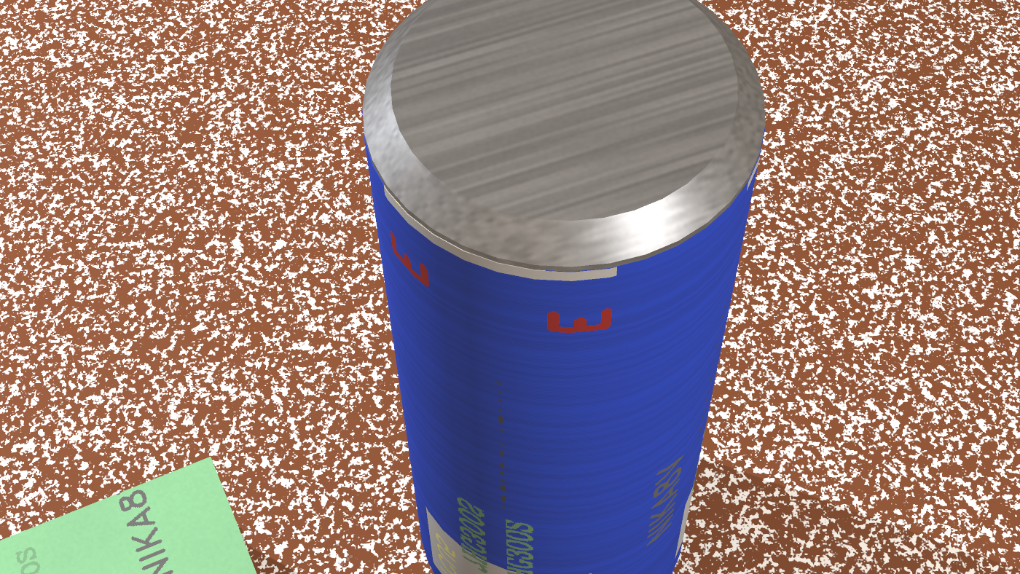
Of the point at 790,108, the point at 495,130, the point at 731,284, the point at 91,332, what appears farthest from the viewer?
the point at 790,108

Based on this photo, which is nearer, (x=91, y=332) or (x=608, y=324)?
(x=608, y=324)

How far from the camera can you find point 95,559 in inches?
10.57

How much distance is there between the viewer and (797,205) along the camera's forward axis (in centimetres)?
34.9

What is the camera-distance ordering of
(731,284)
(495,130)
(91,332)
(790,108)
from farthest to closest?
1. (790,108)
2. (91,332)
3. (731,284)
4. (495,130)

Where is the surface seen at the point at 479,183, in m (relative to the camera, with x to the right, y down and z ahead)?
(-0.004, -0.013, 0.184)

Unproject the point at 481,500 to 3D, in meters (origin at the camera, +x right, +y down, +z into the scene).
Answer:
(-0.005, 0.035, 0.242)

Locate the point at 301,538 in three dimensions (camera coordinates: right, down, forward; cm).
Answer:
(-4.2, 5.1, 30.3)

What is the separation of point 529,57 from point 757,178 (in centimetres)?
16.8

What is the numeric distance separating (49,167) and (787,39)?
0.185 meters

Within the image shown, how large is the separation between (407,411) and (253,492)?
0.077 meters

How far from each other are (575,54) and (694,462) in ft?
0.289

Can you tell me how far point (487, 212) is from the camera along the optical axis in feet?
0.598

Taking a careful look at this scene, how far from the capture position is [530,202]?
18.2 cm

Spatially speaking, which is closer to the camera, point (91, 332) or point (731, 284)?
point (731, 284)

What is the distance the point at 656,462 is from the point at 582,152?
0.067 metres

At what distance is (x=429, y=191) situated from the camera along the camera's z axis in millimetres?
185

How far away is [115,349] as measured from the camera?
0.329 meters

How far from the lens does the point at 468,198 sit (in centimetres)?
18.3

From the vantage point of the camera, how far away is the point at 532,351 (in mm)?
198

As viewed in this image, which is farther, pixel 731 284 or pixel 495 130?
pixel 731 284

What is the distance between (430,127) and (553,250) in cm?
2.3

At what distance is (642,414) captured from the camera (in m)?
0.218
